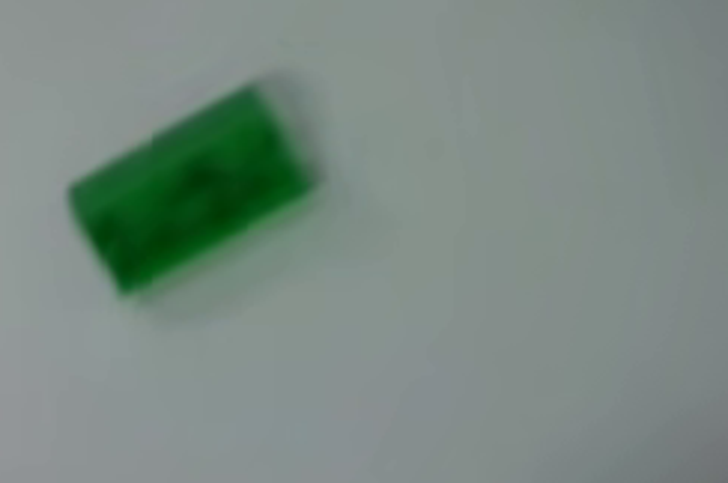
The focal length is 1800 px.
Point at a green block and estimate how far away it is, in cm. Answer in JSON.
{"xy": [213, 174], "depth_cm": 25.4}
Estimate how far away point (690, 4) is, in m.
0.261
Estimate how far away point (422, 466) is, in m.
0.244
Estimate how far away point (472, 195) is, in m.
0.256
